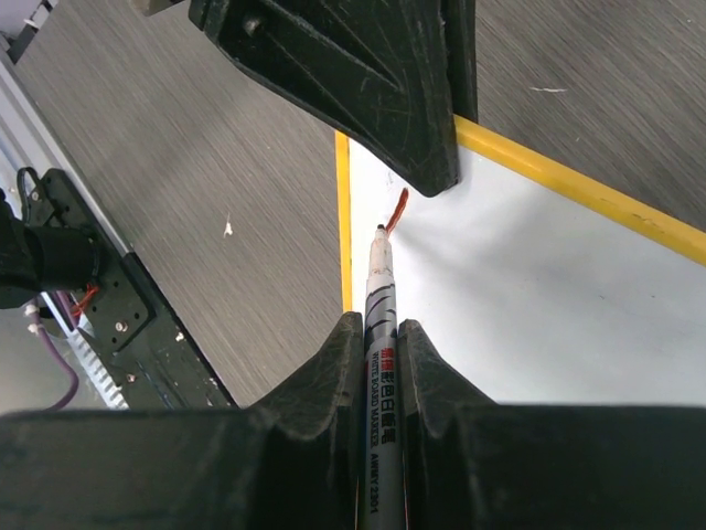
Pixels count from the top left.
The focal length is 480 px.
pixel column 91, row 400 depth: 20.6 inches
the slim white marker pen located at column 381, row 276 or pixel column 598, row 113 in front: The slim white marker pen located at column 381, row 276
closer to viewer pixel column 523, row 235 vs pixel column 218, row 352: Pixel column 523, row 235
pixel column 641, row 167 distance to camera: 12.2 inches
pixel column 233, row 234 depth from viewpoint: 17.6 inches
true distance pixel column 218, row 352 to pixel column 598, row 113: 14.8 inches
